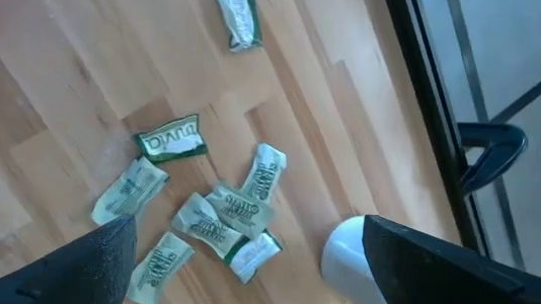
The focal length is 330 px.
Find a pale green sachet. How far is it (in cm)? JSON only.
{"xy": [171, 252], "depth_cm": 26.7}
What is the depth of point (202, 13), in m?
0.26
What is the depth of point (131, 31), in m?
0.24
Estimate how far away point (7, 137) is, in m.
0.22
